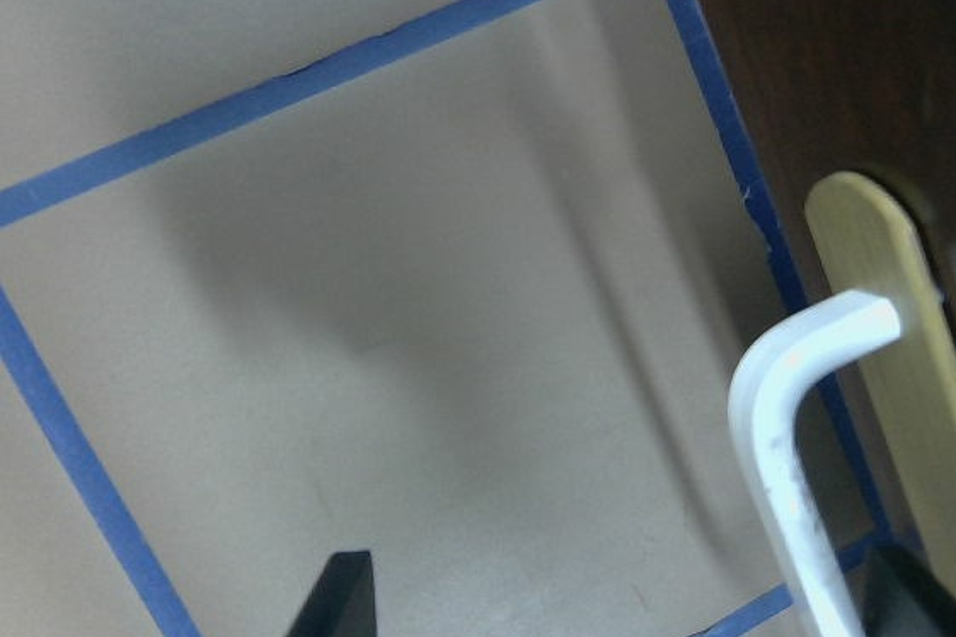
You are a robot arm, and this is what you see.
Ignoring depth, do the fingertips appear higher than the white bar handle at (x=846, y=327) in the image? No
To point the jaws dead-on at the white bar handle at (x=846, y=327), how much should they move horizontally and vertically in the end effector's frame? 0.052 metres right / 0.046 metres up
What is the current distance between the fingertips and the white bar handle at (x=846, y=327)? Roughly 0.071 metres
